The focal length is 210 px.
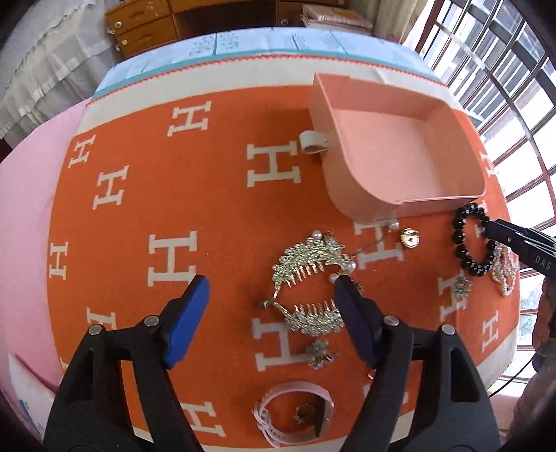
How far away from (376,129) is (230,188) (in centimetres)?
16.2

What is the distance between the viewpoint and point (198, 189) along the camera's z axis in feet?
0.57

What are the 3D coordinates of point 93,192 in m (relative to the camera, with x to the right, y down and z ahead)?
(-0.197, -0.028, 0.173)

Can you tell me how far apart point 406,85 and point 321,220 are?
26.8 centimetres

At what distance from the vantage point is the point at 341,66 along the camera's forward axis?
232 millimetres

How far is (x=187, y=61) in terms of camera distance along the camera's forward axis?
0.779ft

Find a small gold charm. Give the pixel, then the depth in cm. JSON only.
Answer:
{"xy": [410, 238], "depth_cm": 15.7}

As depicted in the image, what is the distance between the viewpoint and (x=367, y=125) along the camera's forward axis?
0.638ft

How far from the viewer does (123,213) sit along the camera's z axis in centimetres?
16.7

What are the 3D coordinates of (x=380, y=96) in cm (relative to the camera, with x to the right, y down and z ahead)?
(11.4, -12.7, 17.7)

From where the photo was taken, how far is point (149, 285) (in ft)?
0.49

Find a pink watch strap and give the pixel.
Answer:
(295, 410)

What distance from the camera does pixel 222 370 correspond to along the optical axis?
5.15 inches

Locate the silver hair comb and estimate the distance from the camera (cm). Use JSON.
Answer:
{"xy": [305, 256], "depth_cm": 15.1}

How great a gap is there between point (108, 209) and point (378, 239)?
0.834 ft

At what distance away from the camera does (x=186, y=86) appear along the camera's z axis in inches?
8.50

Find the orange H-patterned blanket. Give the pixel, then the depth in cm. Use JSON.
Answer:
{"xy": [215, 195], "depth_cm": 17.2}

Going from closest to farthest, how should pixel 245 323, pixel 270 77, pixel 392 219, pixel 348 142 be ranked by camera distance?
1. pixel 245 323
2. pixel 392 219
3. pixel 348 142
4. pixel 270 77

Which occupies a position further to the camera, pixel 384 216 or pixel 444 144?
pixel 444 144

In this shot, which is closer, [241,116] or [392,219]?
[392,219]

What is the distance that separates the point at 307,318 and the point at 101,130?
1.052 feet
